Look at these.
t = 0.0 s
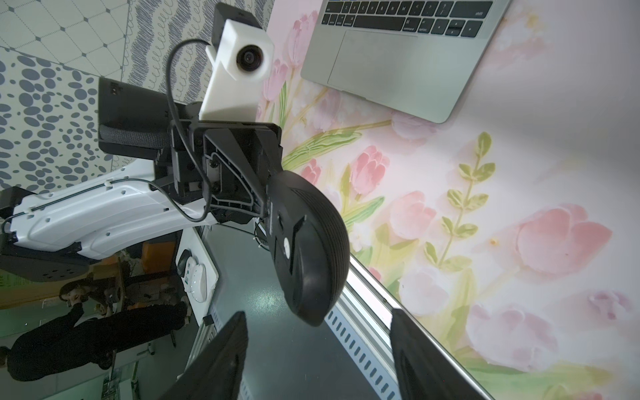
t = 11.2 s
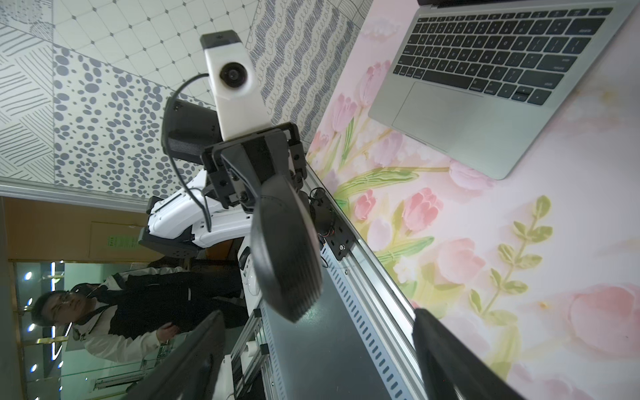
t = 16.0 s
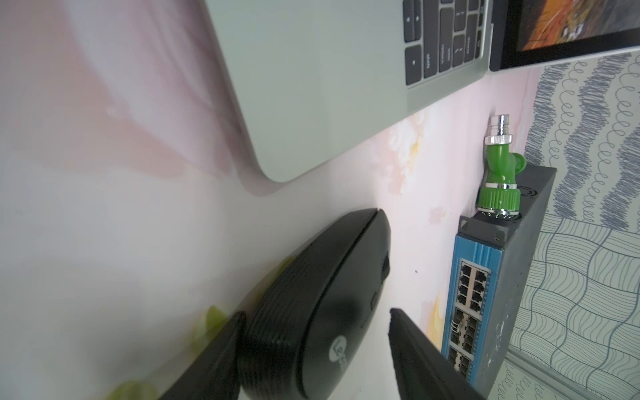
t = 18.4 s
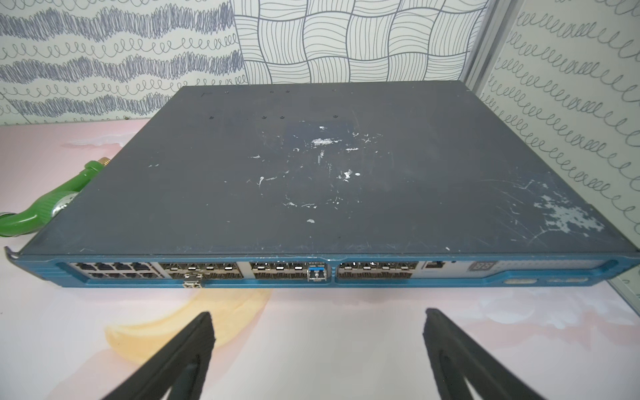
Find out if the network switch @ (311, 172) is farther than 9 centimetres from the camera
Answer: Yes.
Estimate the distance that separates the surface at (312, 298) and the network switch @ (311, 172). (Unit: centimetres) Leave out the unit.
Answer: 10.4
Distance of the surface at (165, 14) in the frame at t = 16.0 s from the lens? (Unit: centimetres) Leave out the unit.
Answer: 6.1
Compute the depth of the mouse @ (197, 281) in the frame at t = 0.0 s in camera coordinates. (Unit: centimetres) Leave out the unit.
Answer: 72.7
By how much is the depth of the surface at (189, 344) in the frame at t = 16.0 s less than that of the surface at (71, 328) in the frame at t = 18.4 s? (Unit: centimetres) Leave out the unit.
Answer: 8.6
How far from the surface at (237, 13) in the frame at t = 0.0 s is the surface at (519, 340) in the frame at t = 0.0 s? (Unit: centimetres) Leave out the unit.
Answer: 39.0
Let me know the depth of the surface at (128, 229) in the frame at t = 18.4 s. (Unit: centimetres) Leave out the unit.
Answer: 17.8
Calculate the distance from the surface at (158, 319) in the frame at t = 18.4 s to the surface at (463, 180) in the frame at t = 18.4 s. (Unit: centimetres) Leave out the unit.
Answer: 28.0
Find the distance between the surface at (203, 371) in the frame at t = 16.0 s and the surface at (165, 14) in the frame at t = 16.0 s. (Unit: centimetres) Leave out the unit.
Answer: 9.4
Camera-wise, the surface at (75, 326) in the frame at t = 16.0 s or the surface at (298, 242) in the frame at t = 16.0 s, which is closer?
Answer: surface at (75, 326) in the frame at t = 16.0 s
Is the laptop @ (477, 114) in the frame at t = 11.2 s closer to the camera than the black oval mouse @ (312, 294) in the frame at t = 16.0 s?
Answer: No.
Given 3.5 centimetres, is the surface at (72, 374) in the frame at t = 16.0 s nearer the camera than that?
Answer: No.
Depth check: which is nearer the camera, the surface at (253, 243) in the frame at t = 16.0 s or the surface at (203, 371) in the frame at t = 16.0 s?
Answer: surface at (203, 371) in the frame at t = 16.0 s
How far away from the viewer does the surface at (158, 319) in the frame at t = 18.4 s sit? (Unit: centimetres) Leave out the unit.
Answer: 17.4
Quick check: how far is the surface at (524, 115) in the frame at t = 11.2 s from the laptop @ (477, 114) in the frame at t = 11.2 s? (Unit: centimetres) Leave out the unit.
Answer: 5.6
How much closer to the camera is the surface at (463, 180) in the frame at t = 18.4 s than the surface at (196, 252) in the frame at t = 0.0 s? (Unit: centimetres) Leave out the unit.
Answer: 57.9
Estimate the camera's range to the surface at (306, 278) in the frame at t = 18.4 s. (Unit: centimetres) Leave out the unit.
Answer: 18.3
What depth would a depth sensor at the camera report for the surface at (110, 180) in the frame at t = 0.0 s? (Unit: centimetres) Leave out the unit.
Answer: 29.6
